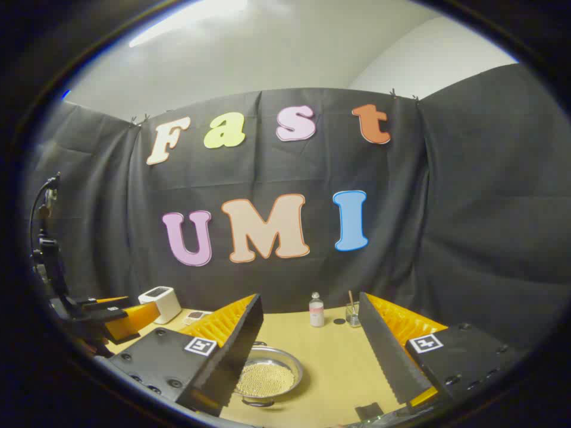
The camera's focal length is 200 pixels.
Query: Find the depth of pixel (342, 274). [inches] A rough figure will do. Just the number.
Result: 34
Query: What's the depth to pixel (378, 258)? [inches] A rough figure will do. Just the number.
Result: 33
Query: How far away does pixel (368, 246) sit from the point where this was shot? [inches] A rough figure will do. Just the number.
Result: 34
Query: Where along the depth axis is pixel (208, 87), counting from the camera? [inches] A rough figure will do. Just the number.
Result: 39
Query: How far away from the viewer does pixel (298, 116) sit? [inches] A rough figure will do. Just the number.
Result: 35
